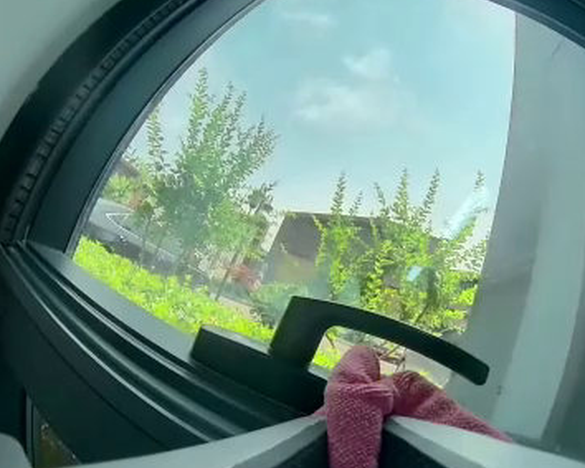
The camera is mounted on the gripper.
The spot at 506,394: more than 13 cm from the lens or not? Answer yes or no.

Yes.

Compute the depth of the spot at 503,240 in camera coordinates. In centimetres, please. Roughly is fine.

Around 73 cm.

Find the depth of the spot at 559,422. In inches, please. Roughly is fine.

Around 5 in.

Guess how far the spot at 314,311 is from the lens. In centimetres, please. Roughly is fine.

Around 14 cm.

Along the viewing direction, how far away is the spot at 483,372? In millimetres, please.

Around 96 mm.

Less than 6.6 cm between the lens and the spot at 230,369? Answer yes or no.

No.

